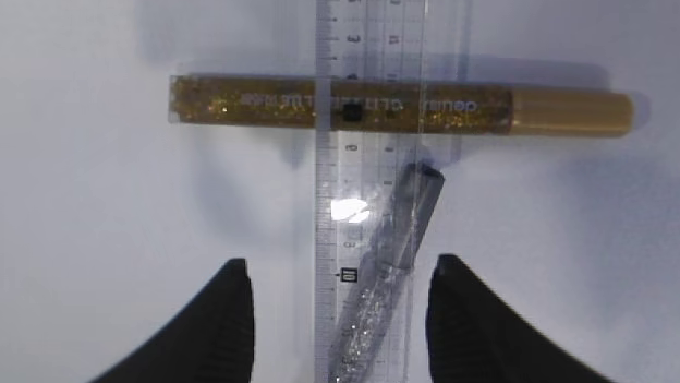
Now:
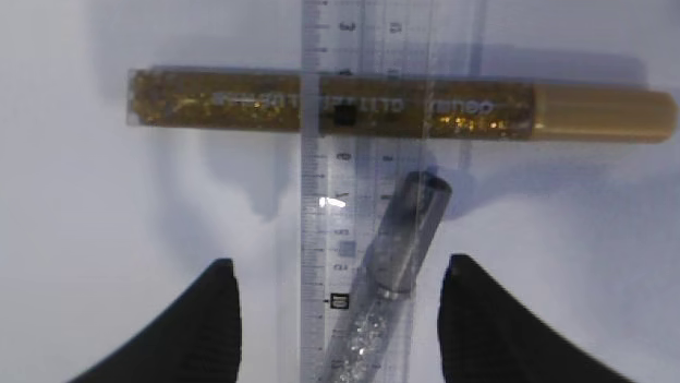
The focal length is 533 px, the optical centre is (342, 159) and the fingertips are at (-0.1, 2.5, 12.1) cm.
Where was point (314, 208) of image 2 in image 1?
[326, 193]
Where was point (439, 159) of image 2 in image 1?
[433, 152]
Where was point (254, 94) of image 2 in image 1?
[276, 95]
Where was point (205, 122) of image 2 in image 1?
[235, 120]
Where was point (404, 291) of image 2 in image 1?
[405, 267]
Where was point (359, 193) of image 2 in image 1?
[364, 180]
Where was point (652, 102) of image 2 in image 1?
[612, 102]
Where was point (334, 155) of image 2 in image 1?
[343, 147]
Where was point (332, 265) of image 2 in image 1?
[343, 243]
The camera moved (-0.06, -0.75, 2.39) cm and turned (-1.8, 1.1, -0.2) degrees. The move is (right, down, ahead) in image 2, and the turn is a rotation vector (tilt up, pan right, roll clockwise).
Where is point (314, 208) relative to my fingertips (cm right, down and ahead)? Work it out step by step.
Same point in image 1: (326, 193)
Lens distortion: small
Corrected for the turn = (326, 193) rotated by (1.8, -1.1, 0.2) degrees = (316, 176)
Parallax in y = 176 − 208 = -32 px
Pixels from centre = 176 − 159 = 17 px
Depth = (focal length × move down − pixels from centre × move ahead) / parallax = (533 × (-0.75) − 17 × 2.39) / (-32) = (-399.75 − 40.63) / (-32) = -440.38 / (-32) = 13.8 cm
Right of the camera = (x − centre x) × depth / focal length = (314 − 342) × 13.8 / 533 = -0.7 cm
Down from the camera = (y − centre y) × depth / focal length = (208 − 159) × 13.8 / 533 = 1.3 cm
Offset = (right, down, depth) − fingertips = (-0.7, 1.3, 13.8) − (-0.1, 2.5, 12.1) = (-0.6, -1.2, 1.7) cm
Is that point where the fingertips would close? no
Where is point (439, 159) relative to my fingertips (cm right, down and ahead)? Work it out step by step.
Same point in image 1: (433, 152)
Lens distortion: small
Corrected for the turn = (433, 152) rotated by (1.8, -1.1, 0.2) degrees = (423, 136)
Parallax in y = 136 − 159 = -23 px
Pixels from centre = 136 − 159 = -23 px
Depth = (focal length × move down − pixels from centre × move ahead) / parallax = (533 × (-0.75) − (-23) × 2.39) / (-23) = (-399.75 − (-54.97)) / (-23) = -344.78 / (-23) = 15.0 cm
Right of the camera = (x − centre x) × depth / focal length = (439 − 342) × 15.0 / 533 = 2.7 cm
Down from the camera = (y − centre y) × depth / focal length = (159 − 159) × 15.0 / 533 = 0.0 cm
Offset = (right, down, depth) − fingertips = (2.7, 0.0, 15.0) − (-0.1, 2.5, 12.1) = (2.8, -2.5, 2.9) cm
Is that point where the fingertips would close? no
